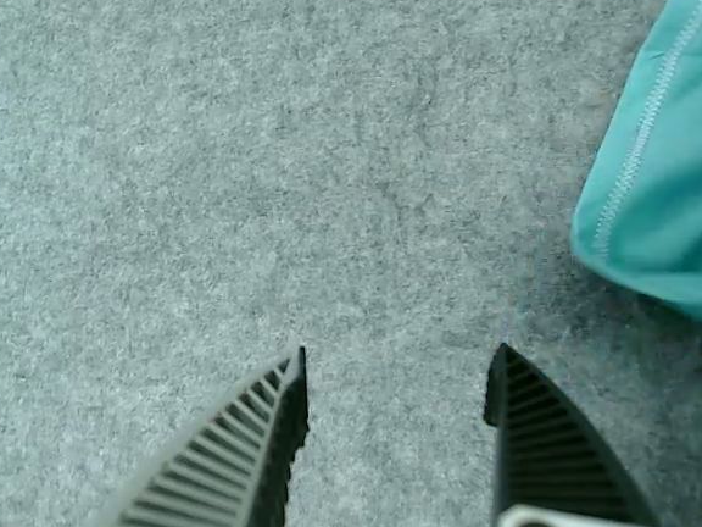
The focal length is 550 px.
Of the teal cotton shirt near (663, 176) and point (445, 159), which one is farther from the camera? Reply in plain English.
In this photo, of point (445, 159) and the teal cotton shirt near (663, 176), the more distant one is point (445, 159).
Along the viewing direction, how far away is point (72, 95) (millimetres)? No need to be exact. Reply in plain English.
From the viewpoint of this photo, point (72, 95) is 321 mm away.
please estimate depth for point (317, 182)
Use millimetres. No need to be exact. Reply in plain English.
Measured from the camera, point (317, 182) is 263 mm away.
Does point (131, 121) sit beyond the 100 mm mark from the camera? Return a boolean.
true
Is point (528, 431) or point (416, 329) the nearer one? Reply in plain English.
Of point (416, 329) and point (528, 431), the one nearer the lens is point (528, 431).
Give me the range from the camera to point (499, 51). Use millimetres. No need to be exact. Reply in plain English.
Point (499, 51) lies at roughly 249 mm from the camera.
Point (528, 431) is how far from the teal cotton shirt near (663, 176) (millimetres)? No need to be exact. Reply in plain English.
The estimated distance from point (528, 431) to the teal cotton shirt near (663, 176) is 146 mm.
